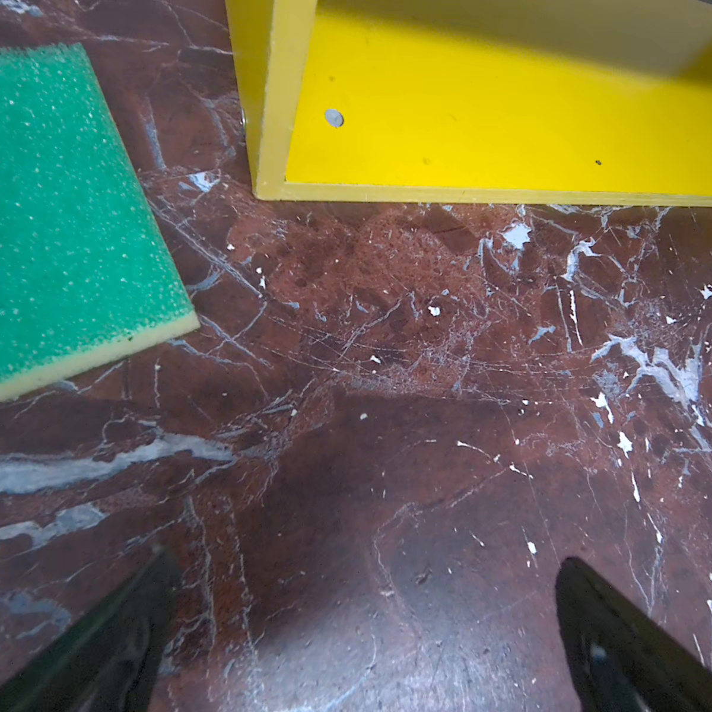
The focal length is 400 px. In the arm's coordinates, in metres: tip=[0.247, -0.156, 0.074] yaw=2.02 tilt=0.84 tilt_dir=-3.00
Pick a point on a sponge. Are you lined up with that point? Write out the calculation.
Sponge: pixel (59, 285)
Where the gripper would land if lowered straight down: (303, 552)
Gap right in the picture ~ -0.091 m
Gap up in the picture ~ 0.083 m
Picture right, in the arm's axes = (cos(yaw), sin(yaw)) = (cos(2.02), sin(2.02)) = (-0.434, 0.901)
Picture up, in the arm's axes = (-sin(yaw), cos(yaw)) = (-0.901, -0.434)
Move = gap right * picture right + gap up * picture up = -0.091 * (-0.434, 0.901) + 0.083 * (-0.901, -0.434) = (-0.035, -0.118) m
New position = tip + move = (0.247, -0.156) + (-0.035, -0.118) = (0.212, -0.274) m
Length of the move = sqrt((-0.035)**2 + (-0.118)**2) = 0.123 m
Lined up (within 0.02 m)? 0.123 >= 0.02, so no
